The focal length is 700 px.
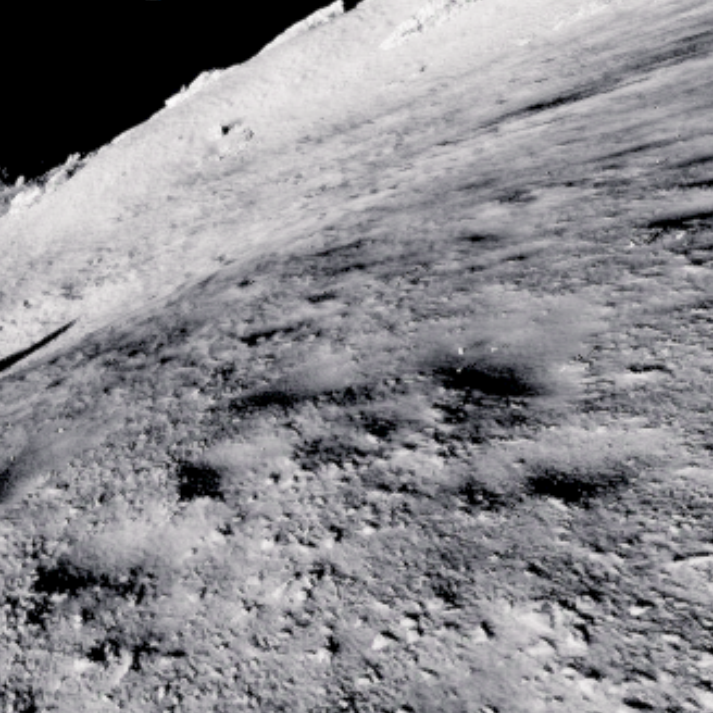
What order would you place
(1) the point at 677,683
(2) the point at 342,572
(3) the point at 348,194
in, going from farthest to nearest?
(3) the point at 348,194
(2) the point at 342,572
(1) the point at 677,683

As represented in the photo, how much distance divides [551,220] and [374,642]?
6.30 m

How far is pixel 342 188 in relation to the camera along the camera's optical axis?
2793cm

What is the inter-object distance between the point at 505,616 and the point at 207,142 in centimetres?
7173

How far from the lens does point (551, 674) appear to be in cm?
251

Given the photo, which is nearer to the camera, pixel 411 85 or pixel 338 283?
pixel 338 283

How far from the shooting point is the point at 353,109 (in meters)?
58.5

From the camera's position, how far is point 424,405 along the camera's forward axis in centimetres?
459

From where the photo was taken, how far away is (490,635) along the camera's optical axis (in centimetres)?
272

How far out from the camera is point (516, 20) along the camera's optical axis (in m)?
54.5

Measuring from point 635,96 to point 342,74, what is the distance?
5515 cm

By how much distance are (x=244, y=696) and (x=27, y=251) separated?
75.6 meters

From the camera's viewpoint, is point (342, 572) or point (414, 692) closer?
point (414, 692)

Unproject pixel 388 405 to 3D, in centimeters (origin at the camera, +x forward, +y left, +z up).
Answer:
(475, -17, -31)

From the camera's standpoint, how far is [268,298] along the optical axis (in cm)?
949

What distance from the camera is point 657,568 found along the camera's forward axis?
2829 mm

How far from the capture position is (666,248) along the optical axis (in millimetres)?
6033

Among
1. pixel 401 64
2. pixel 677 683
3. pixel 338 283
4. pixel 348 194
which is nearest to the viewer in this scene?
pixel 677 683

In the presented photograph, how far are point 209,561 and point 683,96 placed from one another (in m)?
12.9

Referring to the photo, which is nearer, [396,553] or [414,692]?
[414,692]

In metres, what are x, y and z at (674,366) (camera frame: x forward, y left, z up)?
(4.14, -1.67, -0.04)

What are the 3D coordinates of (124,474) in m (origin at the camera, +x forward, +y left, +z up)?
(5.03, 1.75, -0.88)

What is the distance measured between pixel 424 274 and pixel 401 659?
5.42m
